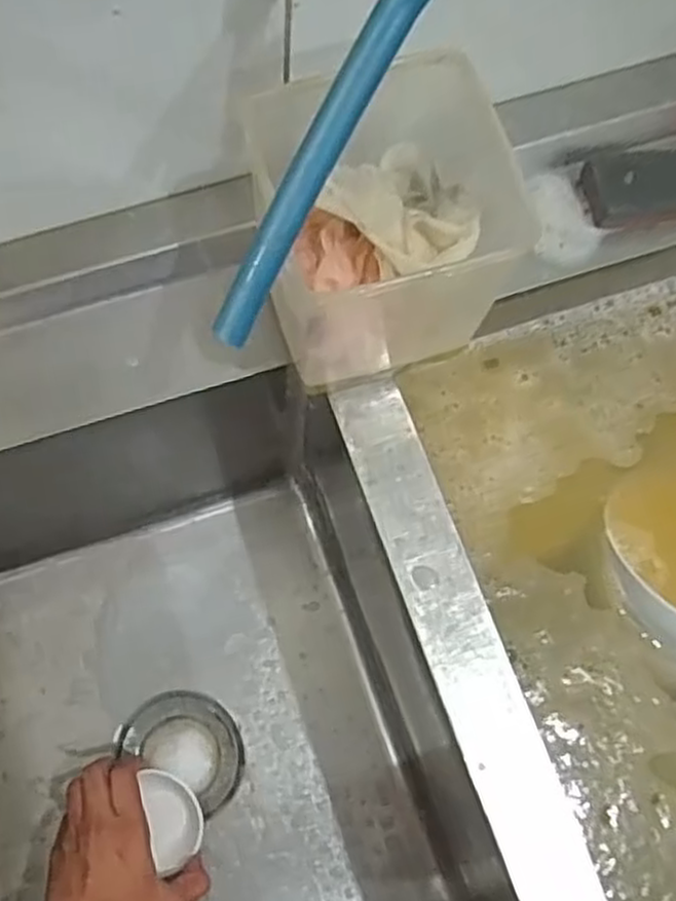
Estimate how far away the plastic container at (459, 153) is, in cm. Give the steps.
Edges: (316, 77), (400, 368)
True size ≈ 19.4 cm
Size in pixels = sqrt((400 - 316)^2 + (368 - 77)^2) = 303 px
Focal length ≈ 780 px
Depth = focal length * true size / size in pixels = 780 * 19.4 / 303 = 49.9 cm
